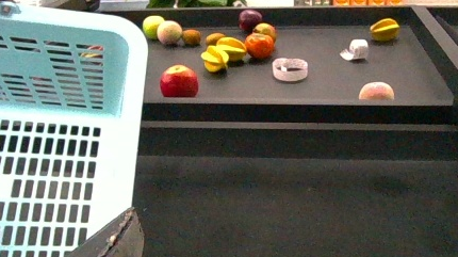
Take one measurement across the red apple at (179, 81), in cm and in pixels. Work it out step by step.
Actual size ≈ 9.2 cm
Opposite edges: (160, 81), (197, 81)
Apparent size = 197 - 160 = 37 px
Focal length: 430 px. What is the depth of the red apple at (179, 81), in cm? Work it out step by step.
Depth = focal length · actual size / apparent size = 430 · 9.2 / 37 = 106.9 cm
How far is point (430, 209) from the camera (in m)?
0.71
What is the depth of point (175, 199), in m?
0.75
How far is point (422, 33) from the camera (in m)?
1.38
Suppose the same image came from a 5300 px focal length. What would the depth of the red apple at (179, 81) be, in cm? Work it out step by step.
Depth = focal length · actual size / apparent size = 5300 · 9.2 / 37 = 1317.8 cm
